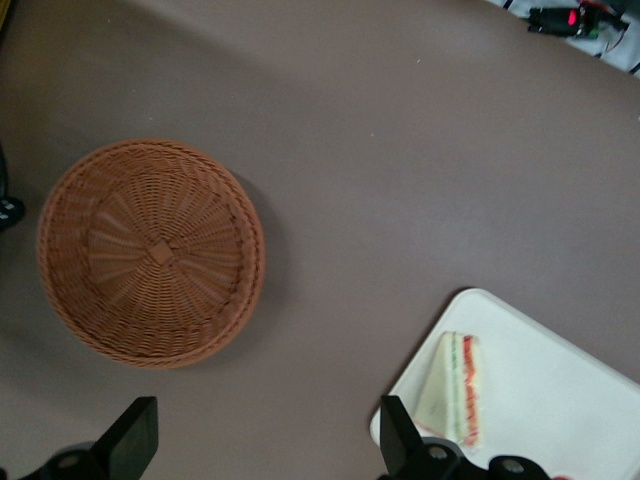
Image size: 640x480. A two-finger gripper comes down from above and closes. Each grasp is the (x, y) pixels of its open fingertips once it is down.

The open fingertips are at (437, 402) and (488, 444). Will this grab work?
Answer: Yes

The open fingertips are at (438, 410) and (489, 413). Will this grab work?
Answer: Yes

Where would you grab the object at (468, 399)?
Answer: [[430, 412], [493, 423]]

